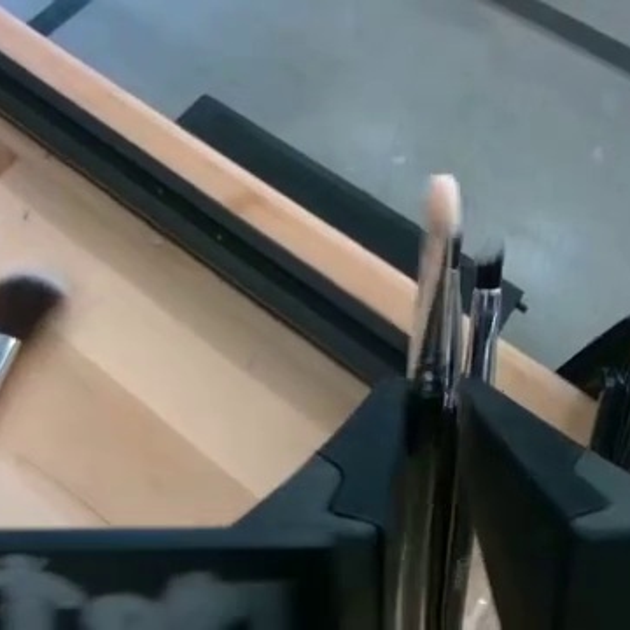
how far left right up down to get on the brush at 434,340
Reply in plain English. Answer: Just 0.2cm left and 1.4cm up.
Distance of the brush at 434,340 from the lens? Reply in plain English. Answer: Approximately 10.4cm.
